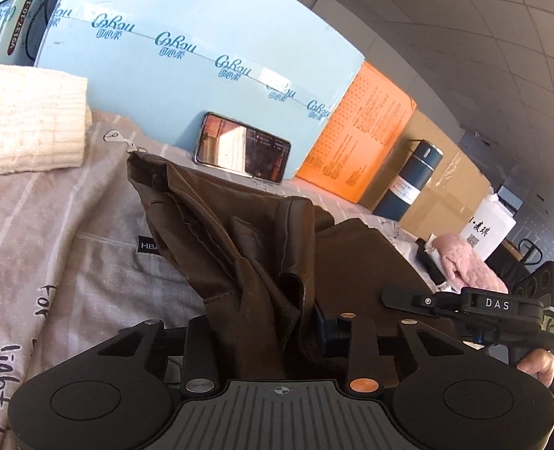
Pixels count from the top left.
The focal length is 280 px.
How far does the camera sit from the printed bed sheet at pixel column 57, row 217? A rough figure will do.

About 139 millimetres.

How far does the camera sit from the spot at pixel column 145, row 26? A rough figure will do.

About 242 millimetres.

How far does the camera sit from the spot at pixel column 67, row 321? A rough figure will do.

About 99 millimetres.

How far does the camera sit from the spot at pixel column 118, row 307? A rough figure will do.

About 126 millimetres.

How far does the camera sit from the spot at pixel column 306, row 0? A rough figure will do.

About 3102 millimetres.

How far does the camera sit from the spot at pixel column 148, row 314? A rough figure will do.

About 132 millimetres.

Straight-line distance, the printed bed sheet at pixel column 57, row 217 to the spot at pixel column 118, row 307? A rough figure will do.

About 75 millimetres.

